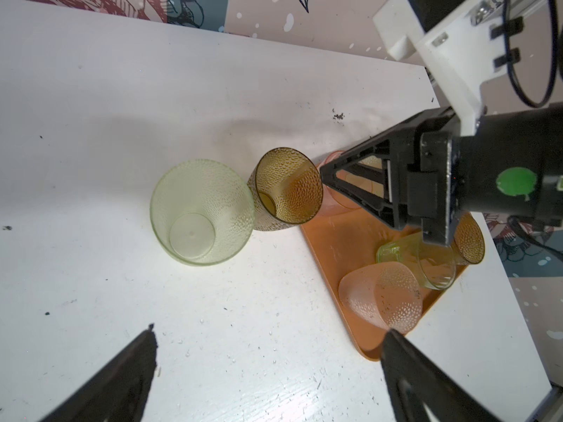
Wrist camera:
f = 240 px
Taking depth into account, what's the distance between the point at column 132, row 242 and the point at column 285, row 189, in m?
Just about 0.186m.
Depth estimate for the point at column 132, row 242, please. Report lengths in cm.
Looks like 25.0cm.
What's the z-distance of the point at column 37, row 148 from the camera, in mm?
It's 232mm away.
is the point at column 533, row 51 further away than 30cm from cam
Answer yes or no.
Yes.
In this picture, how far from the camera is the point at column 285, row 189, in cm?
Maybe 30.4cm.
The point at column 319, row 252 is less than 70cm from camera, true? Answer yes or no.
Yes.
